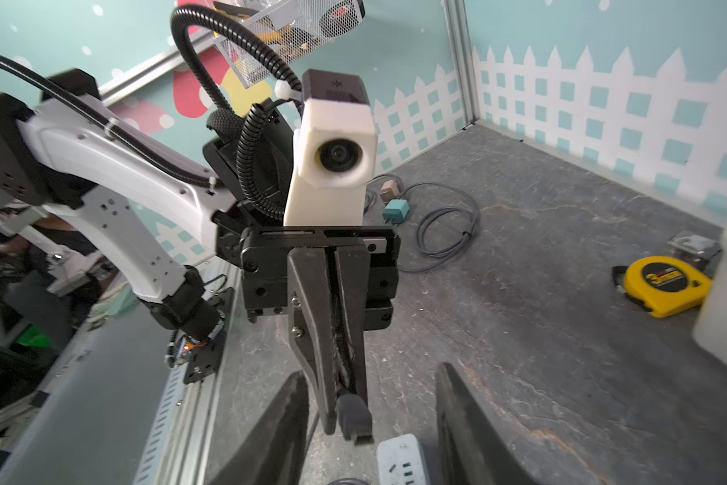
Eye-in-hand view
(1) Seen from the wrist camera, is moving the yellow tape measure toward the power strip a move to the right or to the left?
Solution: Left
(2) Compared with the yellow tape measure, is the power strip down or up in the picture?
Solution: Down
